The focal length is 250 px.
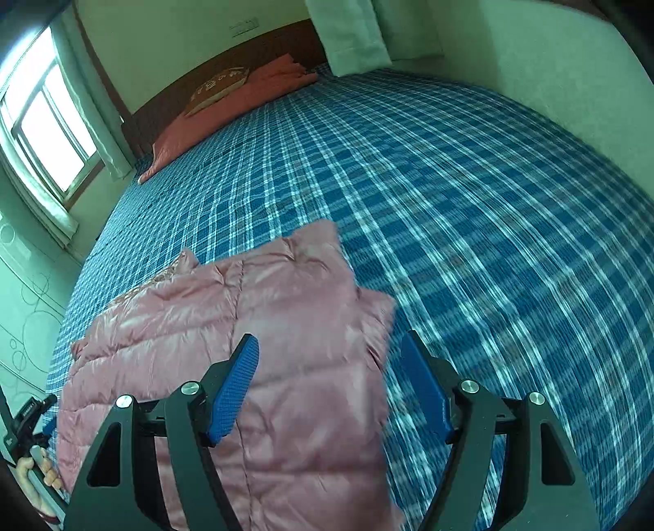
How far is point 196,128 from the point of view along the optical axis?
2.932ft

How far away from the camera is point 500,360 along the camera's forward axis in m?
0.136

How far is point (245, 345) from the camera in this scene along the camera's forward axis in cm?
10.2

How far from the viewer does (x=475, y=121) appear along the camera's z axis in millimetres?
310

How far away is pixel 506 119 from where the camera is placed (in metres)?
0.292

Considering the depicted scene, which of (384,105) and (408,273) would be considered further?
(384,105)

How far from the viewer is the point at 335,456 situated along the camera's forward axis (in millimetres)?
124

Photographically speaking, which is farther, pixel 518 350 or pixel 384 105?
pixel 384 105

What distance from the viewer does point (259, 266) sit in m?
0.239

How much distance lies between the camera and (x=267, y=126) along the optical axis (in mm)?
609

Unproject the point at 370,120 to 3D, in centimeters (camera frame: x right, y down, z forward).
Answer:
(7.6, -29.5, 41.4)

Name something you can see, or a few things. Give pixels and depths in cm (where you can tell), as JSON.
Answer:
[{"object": "jacket", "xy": [245, 327]}, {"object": "blue plaid sheet", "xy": [470, 204], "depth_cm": 22.0}]

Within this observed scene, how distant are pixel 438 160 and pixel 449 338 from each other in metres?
0.231

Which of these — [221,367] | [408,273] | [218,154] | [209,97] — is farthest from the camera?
[209,97]

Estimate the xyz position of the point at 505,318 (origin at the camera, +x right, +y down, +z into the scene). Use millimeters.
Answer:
(129, 33, 150)

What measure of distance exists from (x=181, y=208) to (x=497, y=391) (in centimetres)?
58.9

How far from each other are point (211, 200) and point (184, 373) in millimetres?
332

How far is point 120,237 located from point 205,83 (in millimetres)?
881
